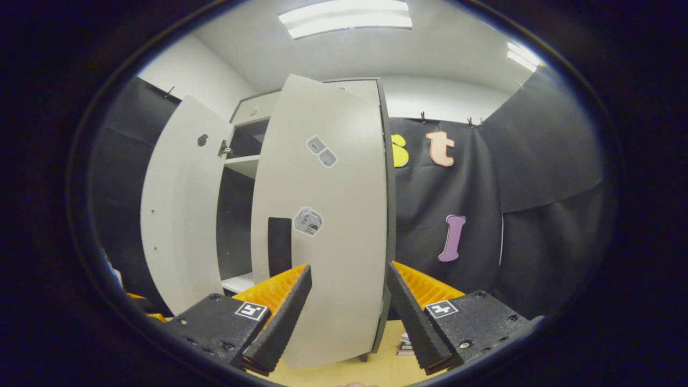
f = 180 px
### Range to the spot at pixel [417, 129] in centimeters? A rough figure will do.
The camera is 96 centimetres from the spot at pixel [417, 129].

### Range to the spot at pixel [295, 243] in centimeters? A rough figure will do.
The camera is 29 centimetres from the spot at pixel [295, 243].

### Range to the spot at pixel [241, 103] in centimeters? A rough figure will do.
The camera is 47 centimetres from the spot at pixel [241, 103].

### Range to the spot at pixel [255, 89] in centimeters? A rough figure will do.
The camera is 159 centimetres from the spot at pixel [255, 89].

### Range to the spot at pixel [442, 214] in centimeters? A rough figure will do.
The camera is 81 centimetres from the spot at pixel [442, 214].

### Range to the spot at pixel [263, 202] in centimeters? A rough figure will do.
The camera is 27 centimetres from the spot at pixel [263, 202].

